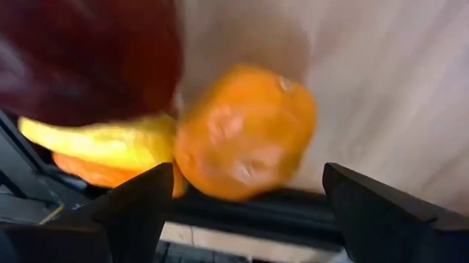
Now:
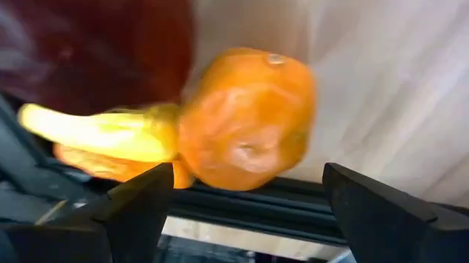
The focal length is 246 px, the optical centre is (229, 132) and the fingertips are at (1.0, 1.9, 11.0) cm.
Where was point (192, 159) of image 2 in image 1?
[189, 169]
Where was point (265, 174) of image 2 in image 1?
[262, 187]
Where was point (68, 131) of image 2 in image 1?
[65, 140]
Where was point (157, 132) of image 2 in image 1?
[150, 143]
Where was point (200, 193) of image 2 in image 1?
[196, 202]
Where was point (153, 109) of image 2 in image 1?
[145, 122]
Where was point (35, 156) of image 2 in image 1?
[33, 163]
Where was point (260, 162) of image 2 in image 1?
[258, 177]
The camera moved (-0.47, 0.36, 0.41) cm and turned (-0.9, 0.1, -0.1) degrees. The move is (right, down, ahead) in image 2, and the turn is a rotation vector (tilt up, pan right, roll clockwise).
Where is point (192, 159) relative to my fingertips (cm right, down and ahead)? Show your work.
Match in image 1: (189, 169)
Lens distortion: small
Without the rotation = (189, 169) rotated by (0.9, -0.1, 0.1) degrees = (189, 165)
Disparity in y = 165 - 159 = 6 px, too small to triangulate
Depth: about 13.2 cm
Right of the camera = (x - centre x) * depth / focal length = (192 - 229) * 13.2 / 246 = -2.0 cm
Down from the camera = (y - centre y) * depth / focal length = (159 - 132) * 13.2 / 246 = 1.4 cm
Offset = (right, down, depth) - fingertips = (-2.0, 1.4, 13.2) - (1.0, 1.9, 11.0) = (-3.0, -0.5, 2.2) cm
Between the fingers? no
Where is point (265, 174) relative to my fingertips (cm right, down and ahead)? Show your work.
Match in image 1: (262, 187)
Lens distortion: small, but the shift is too small to rely on once the turn is undone
Depth: about 11.7 cm
Right of the camera = (x - centre x) * depth / focal length = (265 - 229) * 11.7 / 246 = 1.7 cm
Down from the camera = (y - centre y) * depth / focal length = (174 - 132) * 11.7 / 246 = 2.0 cm
Offset = (right, down, depth) - fingertips = (1.7, 2.0, 11.7) - (1.0, 1.9, 11.0) = (0.7, 0.1, 0.7) cm
Between the fingers? maybe
